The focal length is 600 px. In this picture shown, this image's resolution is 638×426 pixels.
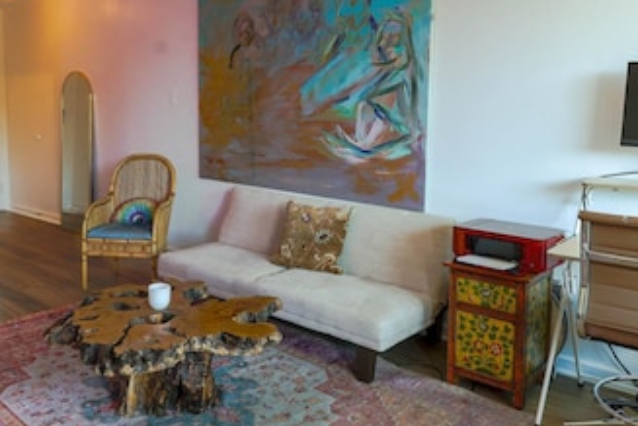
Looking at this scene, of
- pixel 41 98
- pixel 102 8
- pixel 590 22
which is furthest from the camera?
pixel 41 98

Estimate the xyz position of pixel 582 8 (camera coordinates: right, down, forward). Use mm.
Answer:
(1293, -1013, 3011)

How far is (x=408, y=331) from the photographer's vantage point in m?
3.20

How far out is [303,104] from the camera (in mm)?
4151

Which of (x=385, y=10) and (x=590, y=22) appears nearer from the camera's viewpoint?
(x=590, y=22)

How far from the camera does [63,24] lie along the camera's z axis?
241 inches

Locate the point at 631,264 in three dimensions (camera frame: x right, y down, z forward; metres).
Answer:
(1.13, 0.18, 2.27)

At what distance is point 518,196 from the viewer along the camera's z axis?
3.34 m

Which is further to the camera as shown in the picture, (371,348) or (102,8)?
(102,8)

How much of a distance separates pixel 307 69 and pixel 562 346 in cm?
231

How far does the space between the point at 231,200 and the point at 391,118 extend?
150 cm

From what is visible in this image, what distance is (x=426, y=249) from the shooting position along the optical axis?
3.50m

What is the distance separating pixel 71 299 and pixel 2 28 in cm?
455

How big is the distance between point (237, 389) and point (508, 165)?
1866mm

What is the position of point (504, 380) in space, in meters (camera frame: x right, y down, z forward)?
(0.87, 0.78, 2.95)

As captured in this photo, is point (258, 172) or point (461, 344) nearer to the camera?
point (461, 344)

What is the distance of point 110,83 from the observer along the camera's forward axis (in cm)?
568

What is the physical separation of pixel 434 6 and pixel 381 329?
1.86m

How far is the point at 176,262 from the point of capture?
4.01 metres

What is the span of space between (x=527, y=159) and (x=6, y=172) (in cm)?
653

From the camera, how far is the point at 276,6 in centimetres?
420

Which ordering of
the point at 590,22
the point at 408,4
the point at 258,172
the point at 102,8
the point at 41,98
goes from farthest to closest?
the point at 41,98 → the point at 102,8 → the point at 258,172 → the point at 408,4 → the point at 590,22

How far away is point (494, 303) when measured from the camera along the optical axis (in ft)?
9.64
